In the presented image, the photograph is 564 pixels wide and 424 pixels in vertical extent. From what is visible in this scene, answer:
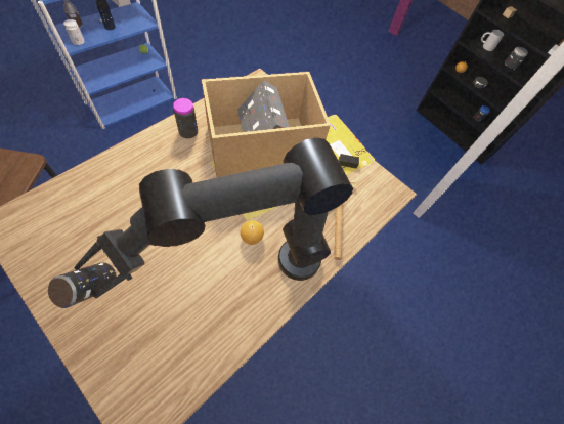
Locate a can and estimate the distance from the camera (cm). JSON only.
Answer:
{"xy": [80, 284], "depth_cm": 67.3}

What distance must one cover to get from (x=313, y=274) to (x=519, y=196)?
83.73 inches

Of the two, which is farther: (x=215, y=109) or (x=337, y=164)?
(x=215, y=109)

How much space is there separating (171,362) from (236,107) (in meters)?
0.884

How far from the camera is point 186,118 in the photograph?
120.5 cm

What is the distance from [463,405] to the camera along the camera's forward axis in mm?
1717

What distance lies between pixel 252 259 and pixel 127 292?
0.377 metres

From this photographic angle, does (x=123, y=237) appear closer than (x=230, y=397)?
Yes

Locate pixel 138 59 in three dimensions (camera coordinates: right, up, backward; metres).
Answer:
(-0.964, 1.024, -2.305)

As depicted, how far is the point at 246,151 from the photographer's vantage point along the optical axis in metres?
1.119

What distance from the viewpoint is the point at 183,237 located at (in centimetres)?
66.1

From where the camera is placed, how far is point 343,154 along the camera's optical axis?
4.274 ft

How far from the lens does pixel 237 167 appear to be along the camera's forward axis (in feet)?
3.886

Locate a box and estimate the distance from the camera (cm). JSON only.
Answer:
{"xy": [262, 110], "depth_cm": 114.9}

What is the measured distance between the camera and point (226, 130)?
133.5 centimetres

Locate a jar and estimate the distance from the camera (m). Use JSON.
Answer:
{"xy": [185, 118], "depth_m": 1.203}

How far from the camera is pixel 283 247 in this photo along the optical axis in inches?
42.46

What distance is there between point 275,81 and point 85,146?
5.427 feet

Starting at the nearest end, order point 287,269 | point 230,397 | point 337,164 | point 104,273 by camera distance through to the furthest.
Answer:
1. point 337,164
2. point 104,273
3. point 287,269
4. point 230,397

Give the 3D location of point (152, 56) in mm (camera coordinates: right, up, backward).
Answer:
(-885, 1058, -2333)
